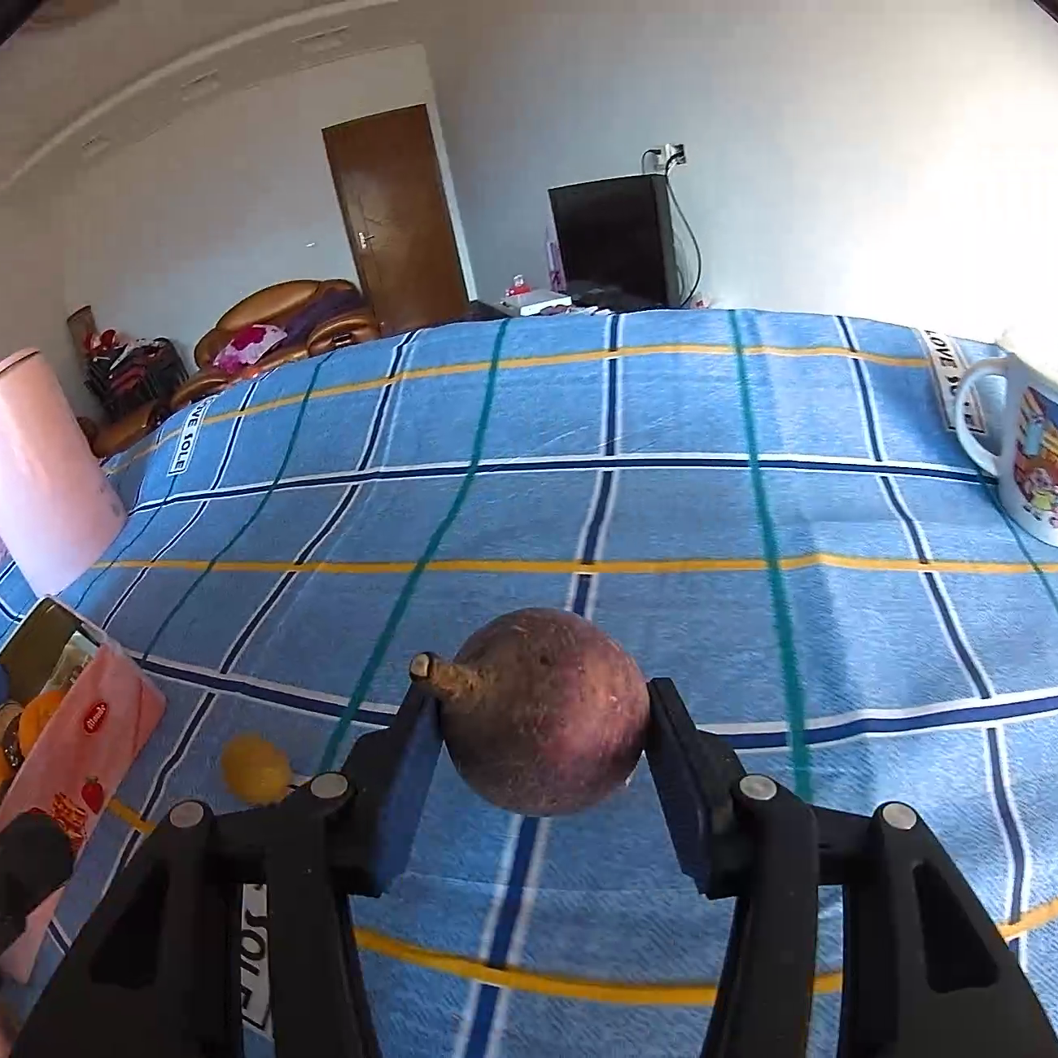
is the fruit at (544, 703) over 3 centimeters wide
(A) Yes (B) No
A
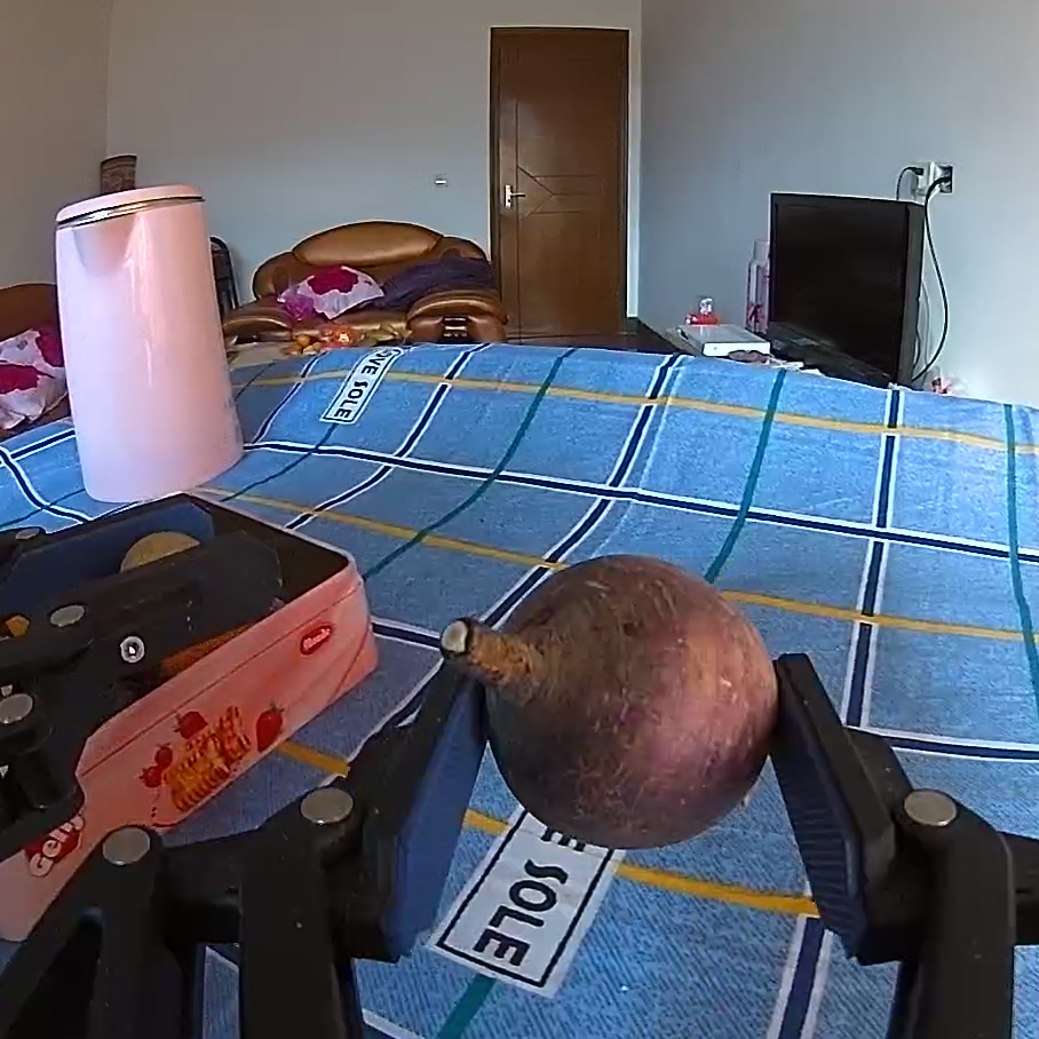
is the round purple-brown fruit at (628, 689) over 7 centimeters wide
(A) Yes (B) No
B
